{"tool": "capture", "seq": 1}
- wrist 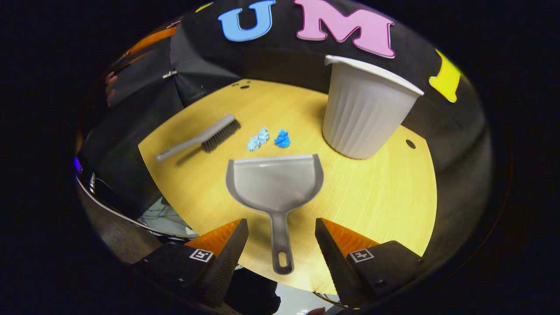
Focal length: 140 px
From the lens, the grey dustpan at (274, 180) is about 30.1 centimetres away.
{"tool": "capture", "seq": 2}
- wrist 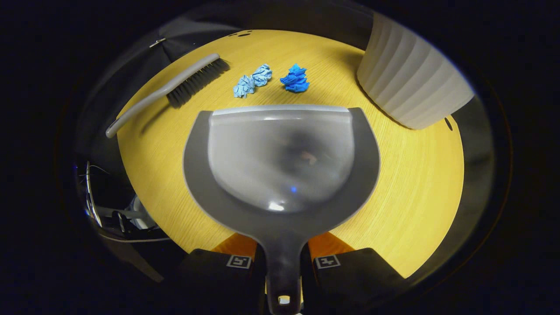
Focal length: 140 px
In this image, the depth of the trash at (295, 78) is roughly 16.9 centimetres.
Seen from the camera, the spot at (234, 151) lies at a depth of 16.2 centimetres.
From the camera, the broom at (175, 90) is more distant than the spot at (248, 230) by 5.0 centimetres.
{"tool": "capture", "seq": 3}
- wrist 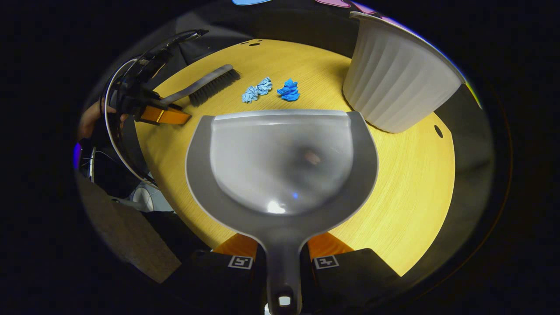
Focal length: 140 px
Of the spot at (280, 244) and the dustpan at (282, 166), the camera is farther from the dustpan at (282, 166).
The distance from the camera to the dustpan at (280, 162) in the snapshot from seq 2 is 15.8 centimetres.
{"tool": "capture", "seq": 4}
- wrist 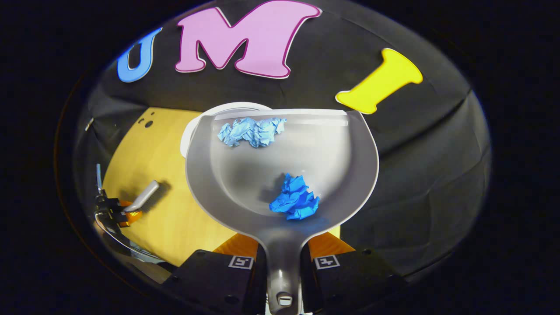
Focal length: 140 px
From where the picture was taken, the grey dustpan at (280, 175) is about 16.2 centimetres away.
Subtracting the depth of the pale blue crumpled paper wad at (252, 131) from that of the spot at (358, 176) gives -3.5 centimetres.
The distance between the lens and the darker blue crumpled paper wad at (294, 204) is 13.1 centimetres.
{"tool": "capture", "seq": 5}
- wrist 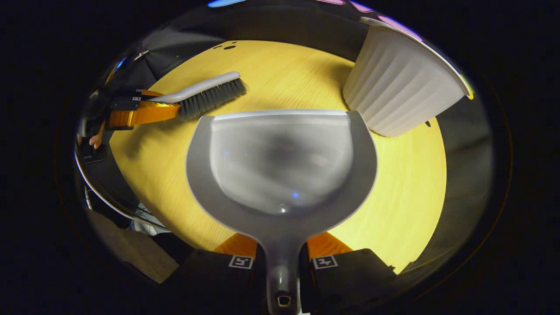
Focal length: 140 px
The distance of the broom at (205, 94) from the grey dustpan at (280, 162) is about 19.9 centimetres.
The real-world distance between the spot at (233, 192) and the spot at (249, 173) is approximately 3.3 centimetres.
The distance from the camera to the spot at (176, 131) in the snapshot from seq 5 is 23.7 centimetres.
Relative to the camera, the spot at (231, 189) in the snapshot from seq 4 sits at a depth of 15.7 centimetres.
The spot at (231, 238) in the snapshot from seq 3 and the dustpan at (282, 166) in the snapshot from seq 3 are 10.4 centimetres apart.
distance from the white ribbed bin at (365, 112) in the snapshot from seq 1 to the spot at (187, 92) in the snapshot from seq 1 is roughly 91.4 centimetres
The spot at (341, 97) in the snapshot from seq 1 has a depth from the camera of 23.1 centimetres.
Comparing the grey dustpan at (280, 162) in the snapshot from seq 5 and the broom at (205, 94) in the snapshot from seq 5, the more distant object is the broom.
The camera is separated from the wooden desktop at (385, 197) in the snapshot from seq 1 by 26.3 centimetres.
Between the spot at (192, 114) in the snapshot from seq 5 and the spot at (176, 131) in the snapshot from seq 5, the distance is 8.0 centimetres.
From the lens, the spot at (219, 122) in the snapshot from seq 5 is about 17.3 centimetres away.
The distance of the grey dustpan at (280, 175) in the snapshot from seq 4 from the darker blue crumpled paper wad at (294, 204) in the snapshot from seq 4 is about 4.5 centimetres.
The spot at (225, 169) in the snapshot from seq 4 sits 16.5 centimetres from the camera.
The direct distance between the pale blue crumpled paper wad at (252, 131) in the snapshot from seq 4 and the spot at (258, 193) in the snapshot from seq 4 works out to 8.8 centimetres.
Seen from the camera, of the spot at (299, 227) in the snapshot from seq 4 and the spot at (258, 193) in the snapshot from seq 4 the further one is the spot at (258, 193) in the snapshot from seq 4.
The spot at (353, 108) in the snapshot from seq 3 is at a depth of 24.8 centimetres.
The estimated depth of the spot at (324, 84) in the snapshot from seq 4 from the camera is 31.1 centimetres.
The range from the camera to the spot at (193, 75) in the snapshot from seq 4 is 30.0 centimetres.
